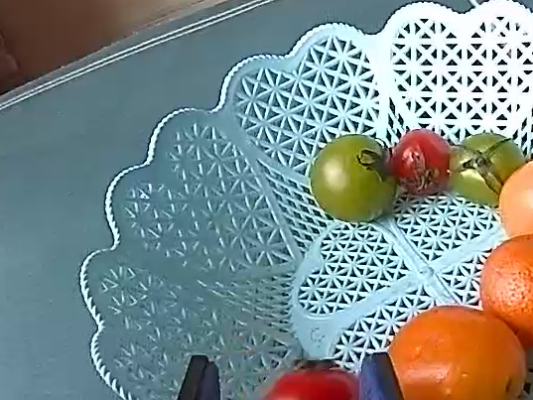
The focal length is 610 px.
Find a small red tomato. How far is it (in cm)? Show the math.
Pixel: (421, 159)
Edges: (419, 129), (419, 194)
Size in pixels = 194 - 129 = 65 px
Physical size ≈ 2.6 cm
Depth = focal length × physical size / size in pixels = 610 × 2.6 / 65 = 24.4 cm
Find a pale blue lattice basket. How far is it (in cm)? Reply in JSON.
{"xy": [196, 159], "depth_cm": 24.6}
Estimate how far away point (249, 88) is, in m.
0.261
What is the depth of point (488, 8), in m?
0.240
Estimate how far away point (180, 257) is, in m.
0.223
